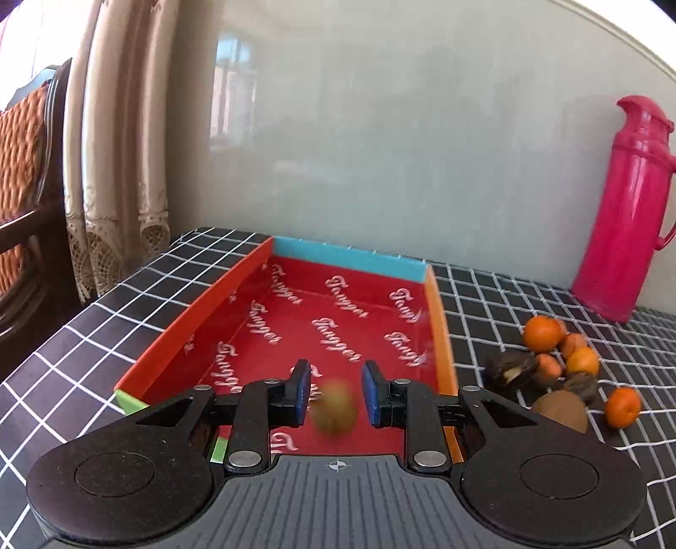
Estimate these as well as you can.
From where the camera is, is the spot at (x=373, y=216) the more distant one compared to the spot at (x=437, y=323)?
Yes.

Tell which is farther away: the spot at (x=216, y=270) or the spot at (x=239, y=369).
The spot at (x=216, y=270).

Which is nearest the camera out of the spot at (x=322, y=527) and the spot at (x=274, y=251)?
The spot at (x=322, y=527) is closest.

Report the depth value at the spot at (x=250, y=152).
I'd estimate 0.499 m.

Estimate how far the spot at (x=274, y=251) lies from the spot at (x=250, y=152) in the physical scene.
Around 0.274 m.

